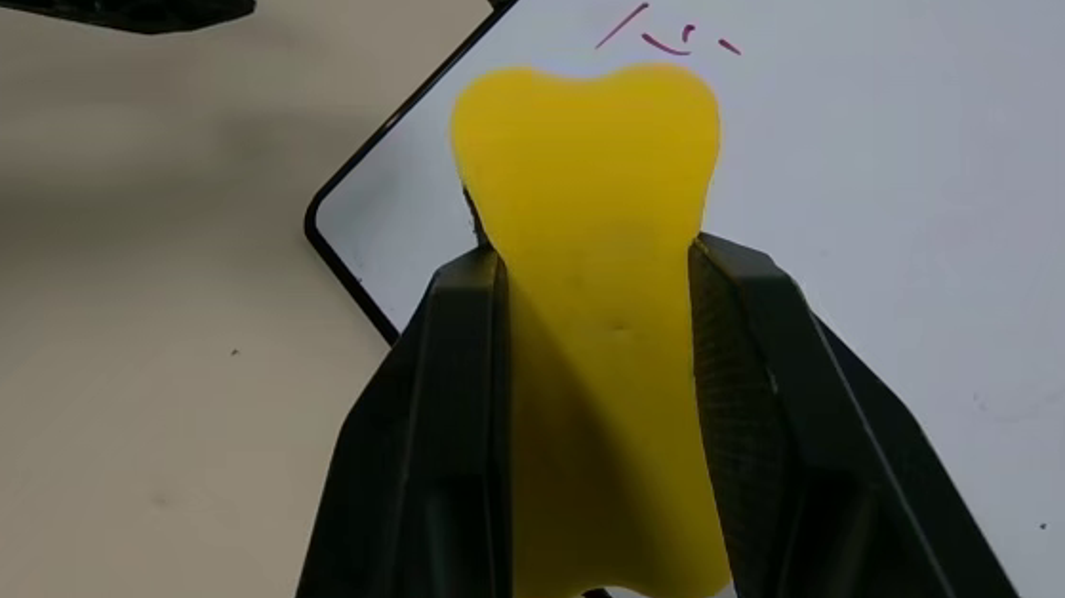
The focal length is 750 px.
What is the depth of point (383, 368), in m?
0.073
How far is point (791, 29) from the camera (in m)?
0.210
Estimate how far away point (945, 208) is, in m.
0.170
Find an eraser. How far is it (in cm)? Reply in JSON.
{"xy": [589, 317], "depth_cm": 9.3}
